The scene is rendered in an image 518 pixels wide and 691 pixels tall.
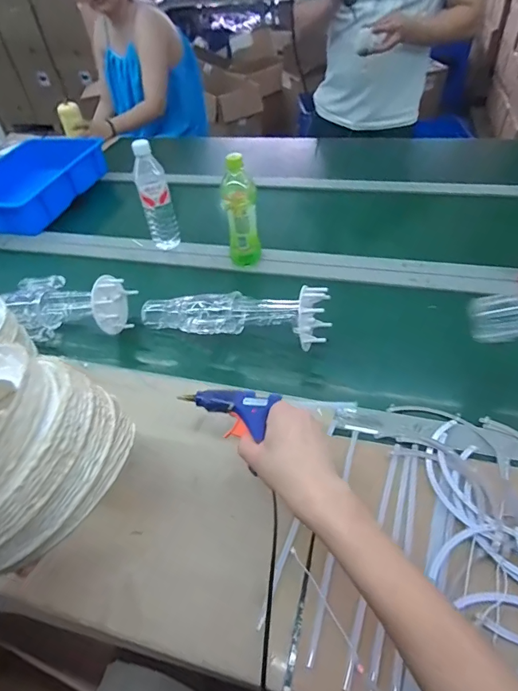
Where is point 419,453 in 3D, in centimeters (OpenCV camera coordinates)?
(20.8, 14.0, 53.2)

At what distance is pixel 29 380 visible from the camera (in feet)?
1.22

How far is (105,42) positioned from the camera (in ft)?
5.52

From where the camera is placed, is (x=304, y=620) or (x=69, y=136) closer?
(x=304, y=620)

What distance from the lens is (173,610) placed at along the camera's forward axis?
1.514 feet

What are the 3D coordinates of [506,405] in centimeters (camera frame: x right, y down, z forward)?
(45.7, 11.1, 75.7)

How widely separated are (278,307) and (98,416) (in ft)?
1.18

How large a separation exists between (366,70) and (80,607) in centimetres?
146.0

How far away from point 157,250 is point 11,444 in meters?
0.70

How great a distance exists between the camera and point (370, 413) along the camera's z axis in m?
0.59

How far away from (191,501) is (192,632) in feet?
0.46

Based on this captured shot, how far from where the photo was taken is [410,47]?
3.891ft

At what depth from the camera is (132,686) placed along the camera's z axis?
1.505 ft

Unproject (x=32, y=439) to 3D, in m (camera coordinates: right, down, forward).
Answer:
(-0.198, 0.083, 0.359)

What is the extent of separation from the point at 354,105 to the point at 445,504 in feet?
4.19

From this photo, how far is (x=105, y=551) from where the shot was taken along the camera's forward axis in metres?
0.50

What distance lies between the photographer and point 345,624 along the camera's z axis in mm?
415

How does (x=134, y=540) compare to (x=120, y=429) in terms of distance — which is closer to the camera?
(x=120, y=429)

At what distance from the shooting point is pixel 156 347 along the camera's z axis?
77.7 centimetres

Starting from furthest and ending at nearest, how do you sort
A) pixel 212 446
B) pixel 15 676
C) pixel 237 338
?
pixel 15 676, pixel 237 338, pixel 212 446

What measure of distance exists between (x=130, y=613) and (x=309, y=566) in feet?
0.69

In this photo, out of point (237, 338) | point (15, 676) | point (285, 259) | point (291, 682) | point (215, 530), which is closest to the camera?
point (291, 682)

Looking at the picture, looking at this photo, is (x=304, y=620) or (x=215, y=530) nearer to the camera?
(x=304, y=620)
